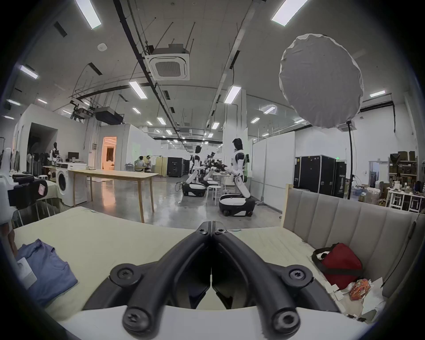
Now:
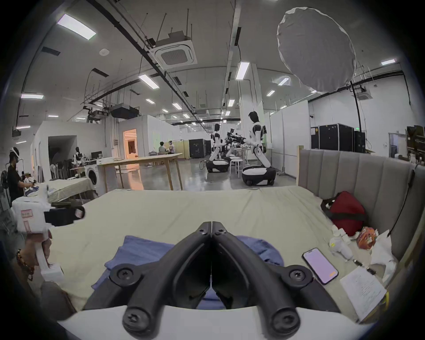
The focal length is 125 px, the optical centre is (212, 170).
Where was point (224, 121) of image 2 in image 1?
[205, 142]
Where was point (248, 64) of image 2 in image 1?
[239, 89]
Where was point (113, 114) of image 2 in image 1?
[97, 116]
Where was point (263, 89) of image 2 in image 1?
[249, 115]
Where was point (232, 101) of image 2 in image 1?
[217, 124]
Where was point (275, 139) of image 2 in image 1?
[256, 167]
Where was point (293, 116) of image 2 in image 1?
[278, 147]
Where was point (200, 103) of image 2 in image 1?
[185, 121]
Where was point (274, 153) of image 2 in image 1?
[254, 181]
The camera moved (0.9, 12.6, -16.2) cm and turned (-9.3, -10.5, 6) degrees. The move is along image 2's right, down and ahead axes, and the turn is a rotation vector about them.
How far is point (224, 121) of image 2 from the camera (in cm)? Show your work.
Same point in image 1: (205, 142)
Lens distortion: small
Corrected for the turn = (205, 142) rotated by (9.3, 10.5, -6) degrees = (224, 119)
Disparity in y = 119 - 121 = -2 px, too small to triangulate
Estimated depth ≈ 808.3 cm
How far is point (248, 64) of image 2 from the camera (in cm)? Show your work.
Same point in image 1: (239, 89)
Lens distortion: too large to triangulate
Estimated depth ≈ 282.6 cm
